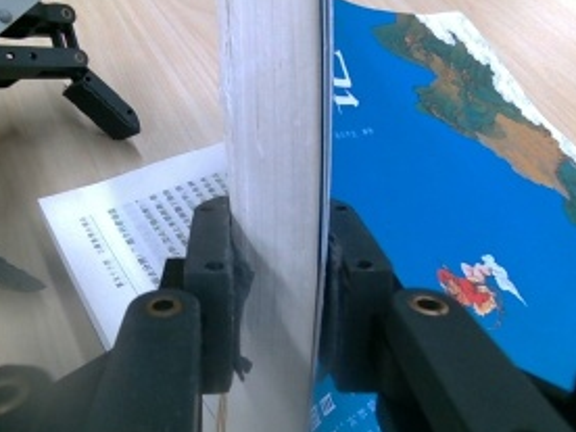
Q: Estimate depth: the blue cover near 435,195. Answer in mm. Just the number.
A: 260
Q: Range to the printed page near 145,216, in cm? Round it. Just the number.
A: 23
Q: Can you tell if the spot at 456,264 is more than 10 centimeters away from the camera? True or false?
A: true
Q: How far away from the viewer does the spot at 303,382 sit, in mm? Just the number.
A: 92
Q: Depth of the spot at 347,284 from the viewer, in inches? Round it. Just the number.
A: 3
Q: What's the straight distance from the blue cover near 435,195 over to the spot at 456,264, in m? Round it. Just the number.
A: 0.04
